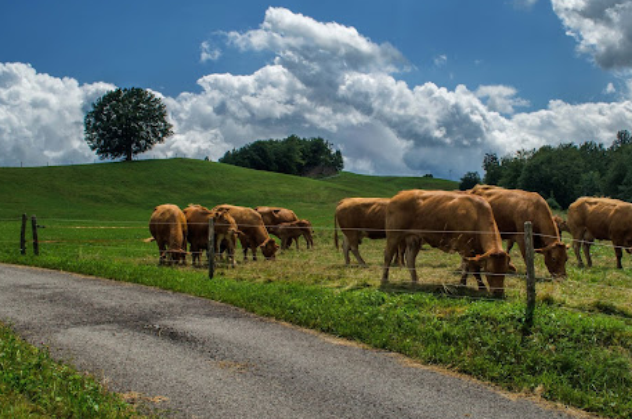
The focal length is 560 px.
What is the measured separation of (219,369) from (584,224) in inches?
675

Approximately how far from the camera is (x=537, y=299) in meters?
9.80

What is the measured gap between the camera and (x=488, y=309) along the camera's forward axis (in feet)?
29.6

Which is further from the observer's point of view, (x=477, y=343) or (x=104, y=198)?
(x=104, y=198)

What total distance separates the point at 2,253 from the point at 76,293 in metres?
10.8

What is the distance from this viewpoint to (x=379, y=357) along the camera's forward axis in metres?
8.04

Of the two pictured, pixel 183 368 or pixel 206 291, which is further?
pixel 206 291

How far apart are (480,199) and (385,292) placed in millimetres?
3166

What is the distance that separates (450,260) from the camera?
1853 centimetres

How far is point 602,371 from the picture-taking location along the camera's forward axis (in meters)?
6.99

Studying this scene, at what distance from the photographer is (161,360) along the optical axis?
764 centimetres

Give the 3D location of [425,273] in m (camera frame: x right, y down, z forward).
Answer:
(3.01, 1.75, 15.10)

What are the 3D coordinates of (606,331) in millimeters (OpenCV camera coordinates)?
(4227, 1773, 7846)

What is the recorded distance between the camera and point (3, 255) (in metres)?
20.3

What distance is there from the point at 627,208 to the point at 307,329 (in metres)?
14.0

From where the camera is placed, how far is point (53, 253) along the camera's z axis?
2097 cm

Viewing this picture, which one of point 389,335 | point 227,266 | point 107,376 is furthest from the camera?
point 227,266

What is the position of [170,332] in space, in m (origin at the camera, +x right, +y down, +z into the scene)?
(-2.35, 2.01, 9.13)

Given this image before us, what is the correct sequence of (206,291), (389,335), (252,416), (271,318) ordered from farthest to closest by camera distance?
(206,291) → (271,318) → (389,335) → (252,416)

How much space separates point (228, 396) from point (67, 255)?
51.9ft

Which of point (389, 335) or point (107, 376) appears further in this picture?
point (389, 335)

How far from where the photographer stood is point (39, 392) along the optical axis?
572cm

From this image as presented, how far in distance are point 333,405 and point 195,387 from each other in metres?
1.68
